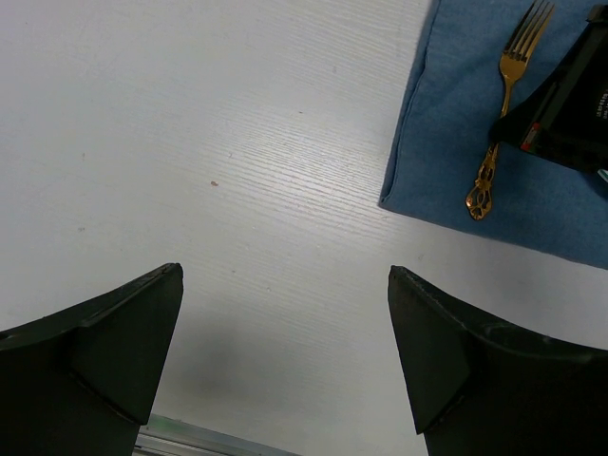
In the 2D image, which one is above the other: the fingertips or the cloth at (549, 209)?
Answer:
The cloth at (549, 209).
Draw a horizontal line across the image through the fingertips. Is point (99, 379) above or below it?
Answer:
Below.
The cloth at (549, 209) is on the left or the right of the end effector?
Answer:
Right.
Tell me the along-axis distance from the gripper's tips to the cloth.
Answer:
16.1 cm.
